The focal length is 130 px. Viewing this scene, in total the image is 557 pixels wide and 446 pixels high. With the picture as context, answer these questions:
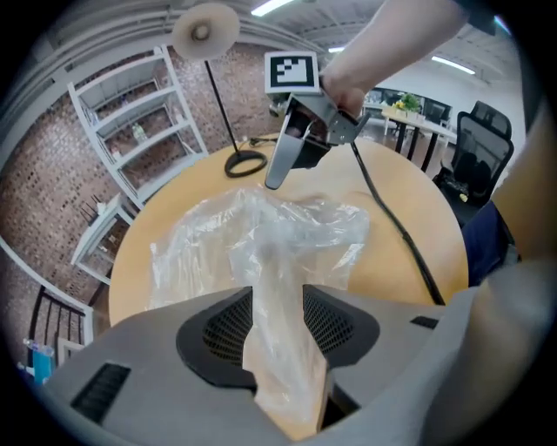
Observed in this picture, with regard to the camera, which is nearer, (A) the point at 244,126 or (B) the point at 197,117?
(B) the point at 197,117

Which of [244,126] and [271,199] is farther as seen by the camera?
[244,126]

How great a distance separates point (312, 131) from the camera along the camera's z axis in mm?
166

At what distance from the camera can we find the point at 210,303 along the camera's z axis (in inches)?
2.95

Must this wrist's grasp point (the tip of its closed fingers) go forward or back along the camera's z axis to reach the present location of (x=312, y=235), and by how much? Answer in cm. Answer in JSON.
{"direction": "forward", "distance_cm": 7.8}

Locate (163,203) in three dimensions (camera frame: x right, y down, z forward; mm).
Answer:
(-405, -63, 380)

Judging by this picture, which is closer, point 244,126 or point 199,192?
point 199,192

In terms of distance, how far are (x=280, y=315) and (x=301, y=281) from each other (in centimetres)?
4.7

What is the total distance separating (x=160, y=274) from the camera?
0.626 ft

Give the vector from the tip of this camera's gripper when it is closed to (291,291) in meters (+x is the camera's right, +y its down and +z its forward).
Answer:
(0.010, 0.031, 0.036)

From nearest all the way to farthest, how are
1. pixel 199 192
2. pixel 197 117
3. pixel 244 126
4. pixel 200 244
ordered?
pixel 200 244 → pixel 199 192 → pixel 197 117 → pixel 244 126

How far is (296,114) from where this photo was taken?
0.457ft

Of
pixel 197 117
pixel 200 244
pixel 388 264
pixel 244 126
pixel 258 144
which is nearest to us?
pixel 388 264

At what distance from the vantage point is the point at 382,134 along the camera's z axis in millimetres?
2606

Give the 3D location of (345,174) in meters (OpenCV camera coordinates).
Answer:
(0.162, -0.109, 0.278)

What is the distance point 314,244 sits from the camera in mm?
182

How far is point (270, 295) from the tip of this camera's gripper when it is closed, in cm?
5.3

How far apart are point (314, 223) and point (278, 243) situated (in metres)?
0.063

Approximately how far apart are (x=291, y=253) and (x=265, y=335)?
10.6 cm

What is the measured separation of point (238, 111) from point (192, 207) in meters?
2.667

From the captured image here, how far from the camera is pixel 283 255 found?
0.176 m

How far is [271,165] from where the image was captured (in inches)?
7.05

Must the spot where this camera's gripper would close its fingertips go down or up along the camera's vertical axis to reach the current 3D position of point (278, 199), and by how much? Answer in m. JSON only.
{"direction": "up", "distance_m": 0.096}

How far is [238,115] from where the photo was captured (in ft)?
6.598

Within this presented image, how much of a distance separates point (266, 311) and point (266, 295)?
1.9 centimetres

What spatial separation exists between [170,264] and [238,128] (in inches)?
106.76

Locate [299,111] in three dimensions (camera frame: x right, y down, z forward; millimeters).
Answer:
(29, -137, 136)
